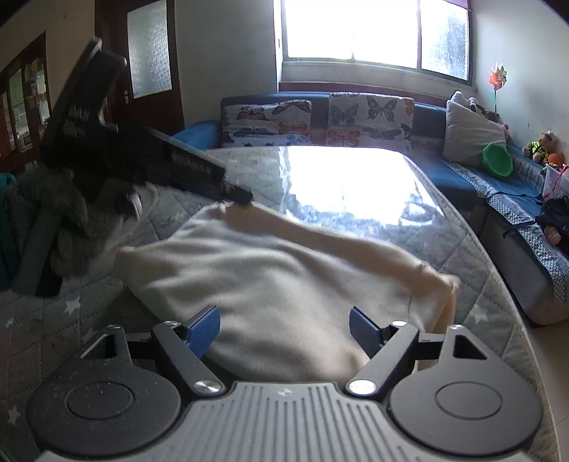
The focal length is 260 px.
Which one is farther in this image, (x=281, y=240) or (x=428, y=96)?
(x=428, y=96)

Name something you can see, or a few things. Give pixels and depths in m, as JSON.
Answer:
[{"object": "grey quilted mattress", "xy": [462, 249], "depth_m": 0.258}, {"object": "cream garment", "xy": [284, 284], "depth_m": 0.195}, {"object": "grey cushion", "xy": [469, 138], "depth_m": 1.426}, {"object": "green bowl", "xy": [498, 160], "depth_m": 1.303}, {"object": "blue sofa", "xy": [460, 181], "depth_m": 1.252}]

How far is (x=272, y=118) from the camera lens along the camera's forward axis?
1603mm

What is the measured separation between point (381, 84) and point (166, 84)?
2.006m

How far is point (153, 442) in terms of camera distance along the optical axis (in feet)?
0.123

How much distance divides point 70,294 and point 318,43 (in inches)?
108.27

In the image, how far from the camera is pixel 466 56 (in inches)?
68.83

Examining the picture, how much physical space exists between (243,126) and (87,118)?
166.8 cm

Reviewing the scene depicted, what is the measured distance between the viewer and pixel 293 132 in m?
1.635

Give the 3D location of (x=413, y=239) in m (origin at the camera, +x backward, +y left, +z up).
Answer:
(-0.277, -0.147, 0.009)

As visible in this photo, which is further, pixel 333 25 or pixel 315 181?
pixel 333 25

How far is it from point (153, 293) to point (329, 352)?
144mm

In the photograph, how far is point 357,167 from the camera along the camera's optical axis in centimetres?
46.1

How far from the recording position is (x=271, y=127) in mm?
1609

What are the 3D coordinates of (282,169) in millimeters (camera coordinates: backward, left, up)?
(-459, 3, 139)

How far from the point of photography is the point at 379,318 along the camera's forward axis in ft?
0.544

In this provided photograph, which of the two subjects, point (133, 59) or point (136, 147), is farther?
point (133, 59)

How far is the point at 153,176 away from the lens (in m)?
0.170
